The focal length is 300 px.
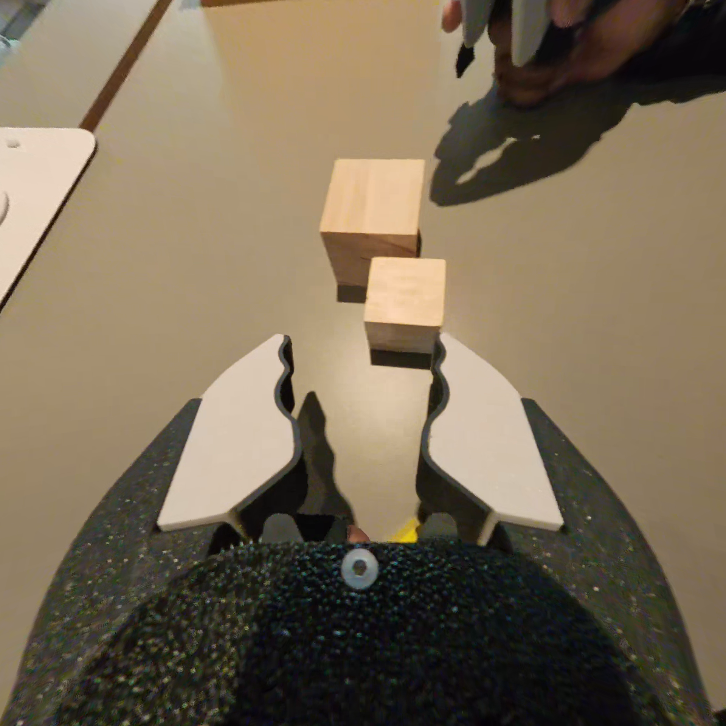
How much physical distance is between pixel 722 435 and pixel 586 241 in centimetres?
12.8

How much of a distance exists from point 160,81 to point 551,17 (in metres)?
0.34

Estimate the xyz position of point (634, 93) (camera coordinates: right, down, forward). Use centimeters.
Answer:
(20.8, -20.6, 23.4)

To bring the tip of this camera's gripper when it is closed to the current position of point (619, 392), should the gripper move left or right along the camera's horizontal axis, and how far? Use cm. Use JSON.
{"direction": "right", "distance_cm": 13.9}

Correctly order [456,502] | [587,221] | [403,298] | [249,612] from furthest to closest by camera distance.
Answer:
[587,221] > [403,298] > [456,502] > [249,612]

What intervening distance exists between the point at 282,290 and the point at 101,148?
0.797 ft

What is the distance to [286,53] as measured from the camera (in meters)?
0.30

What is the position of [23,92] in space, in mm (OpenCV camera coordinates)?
(-356, -283, 320)

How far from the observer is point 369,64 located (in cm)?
27.8

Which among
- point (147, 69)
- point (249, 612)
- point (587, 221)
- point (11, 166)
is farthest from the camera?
point (147, 69)

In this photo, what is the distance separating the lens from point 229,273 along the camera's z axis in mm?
217

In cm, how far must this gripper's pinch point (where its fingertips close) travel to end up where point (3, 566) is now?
23.2

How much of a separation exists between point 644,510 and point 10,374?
0.38 metres

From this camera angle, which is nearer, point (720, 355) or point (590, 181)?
point (720, 355)

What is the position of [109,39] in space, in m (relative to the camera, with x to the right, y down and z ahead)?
(-0.281, -0.358, 0.338)

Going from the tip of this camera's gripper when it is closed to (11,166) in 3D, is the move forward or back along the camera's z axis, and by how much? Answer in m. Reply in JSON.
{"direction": "forward", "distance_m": 0.131}

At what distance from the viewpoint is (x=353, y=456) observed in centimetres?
16.8

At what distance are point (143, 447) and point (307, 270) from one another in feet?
0.49

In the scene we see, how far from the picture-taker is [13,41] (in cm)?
118.0

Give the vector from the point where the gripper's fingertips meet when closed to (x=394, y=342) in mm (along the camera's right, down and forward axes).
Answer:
(18, -2, 28)

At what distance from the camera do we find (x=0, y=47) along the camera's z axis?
1150 mm

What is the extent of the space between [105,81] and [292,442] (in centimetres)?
45.8

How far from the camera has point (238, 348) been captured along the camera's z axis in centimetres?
19.7

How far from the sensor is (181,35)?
32.5 centimetres

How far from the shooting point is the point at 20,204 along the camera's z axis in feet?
0.84

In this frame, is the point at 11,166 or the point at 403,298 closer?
the point at 403,298

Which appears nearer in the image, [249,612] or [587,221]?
[249,612]
